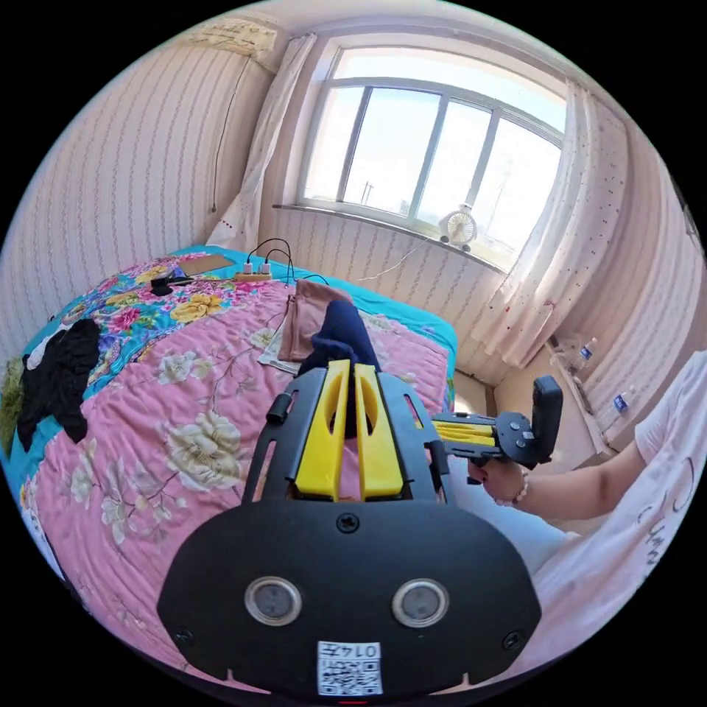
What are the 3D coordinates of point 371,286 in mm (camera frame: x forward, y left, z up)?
(1513, -123, 561)

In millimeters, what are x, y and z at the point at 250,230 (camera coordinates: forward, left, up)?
(1425, 887, 1101)

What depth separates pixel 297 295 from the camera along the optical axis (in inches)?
26.00

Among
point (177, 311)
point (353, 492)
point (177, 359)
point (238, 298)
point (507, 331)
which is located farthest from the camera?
point (507, 331)

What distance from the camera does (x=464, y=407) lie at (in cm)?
134.0

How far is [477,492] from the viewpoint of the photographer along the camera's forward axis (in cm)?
33.2

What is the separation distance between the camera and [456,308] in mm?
1345

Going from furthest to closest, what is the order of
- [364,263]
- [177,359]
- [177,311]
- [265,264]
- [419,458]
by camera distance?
[364,263] → [265,264] → [177,311] → [177,359] → [419,458]

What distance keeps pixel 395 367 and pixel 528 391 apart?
46.45 inches

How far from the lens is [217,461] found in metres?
0.30

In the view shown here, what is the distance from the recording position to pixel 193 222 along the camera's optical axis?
107.6 centimetres

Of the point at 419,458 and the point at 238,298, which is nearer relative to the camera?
the point at 419,458

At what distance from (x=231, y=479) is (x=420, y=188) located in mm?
1769

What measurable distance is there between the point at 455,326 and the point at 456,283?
1.078ft

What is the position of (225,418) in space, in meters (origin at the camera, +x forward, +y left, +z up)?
(0.366, 0.265, -0.118)

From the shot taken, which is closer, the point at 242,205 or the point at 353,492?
the point at 353,492

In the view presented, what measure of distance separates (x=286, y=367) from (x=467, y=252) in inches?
51.15

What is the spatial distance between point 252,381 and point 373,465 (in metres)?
0.46

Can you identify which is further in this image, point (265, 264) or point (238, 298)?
point (265, 264)

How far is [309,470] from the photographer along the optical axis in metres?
0.07

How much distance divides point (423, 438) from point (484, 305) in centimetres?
150.9

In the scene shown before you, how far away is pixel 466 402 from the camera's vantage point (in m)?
1.39

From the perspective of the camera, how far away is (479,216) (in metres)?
1.04
